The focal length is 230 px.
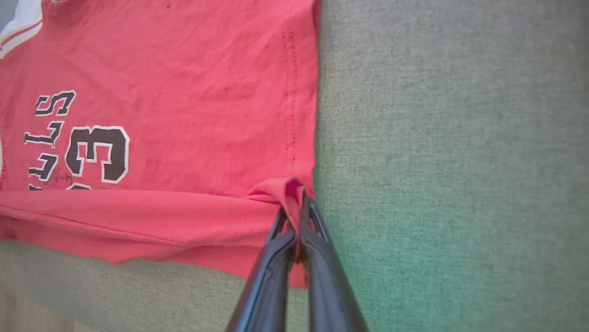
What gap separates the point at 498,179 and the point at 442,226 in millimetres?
33

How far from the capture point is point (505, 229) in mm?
102

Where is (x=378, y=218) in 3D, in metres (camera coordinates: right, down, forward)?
(0.045, 0.018, 0.123)

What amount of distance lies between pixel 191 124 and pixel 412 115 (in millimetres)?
140

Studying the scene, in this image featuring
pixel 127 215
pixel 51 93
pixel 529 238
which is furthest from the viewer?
pixel 51 93

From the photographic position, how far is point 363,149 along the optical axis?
12.5 centimetres

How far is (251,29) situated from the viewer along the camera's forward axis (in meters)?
0.148

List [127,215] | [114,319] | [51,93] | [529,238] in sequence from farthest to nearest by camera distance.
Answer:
[51,93] → [114,319] → [127,215] → [529,238]

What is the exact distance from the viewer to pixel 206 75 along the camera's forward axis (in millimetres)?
159

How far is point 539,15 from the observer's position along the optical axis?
0.317ft

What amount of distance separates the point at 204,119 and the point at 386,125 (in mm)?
116

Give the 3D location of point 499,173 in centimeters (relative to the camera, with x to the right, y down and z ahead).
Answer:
(9.5, -0.5, 10.2)

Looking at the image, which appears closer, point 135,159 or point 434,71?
point 434,71

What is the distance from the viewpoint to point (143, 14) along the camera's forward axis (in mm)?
191

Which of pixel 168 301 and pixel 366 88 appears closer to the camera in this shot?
pixel 366 88

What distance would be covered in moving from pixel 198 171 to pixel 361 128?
108mm

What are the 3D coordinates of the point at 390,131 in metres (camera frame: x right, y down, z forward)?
(0.051, -0.028, 0.120)

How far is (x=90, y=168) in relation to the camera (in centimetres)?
18.9

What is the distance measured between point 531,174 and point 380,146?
67 millimetres

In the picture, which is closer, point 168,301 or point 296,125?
point 296,125

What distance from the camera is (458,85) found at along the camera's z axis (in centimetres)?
10.8

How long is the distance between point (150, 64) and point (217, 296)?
0.186 metres

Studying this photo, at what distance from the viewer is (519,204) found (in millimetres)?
100
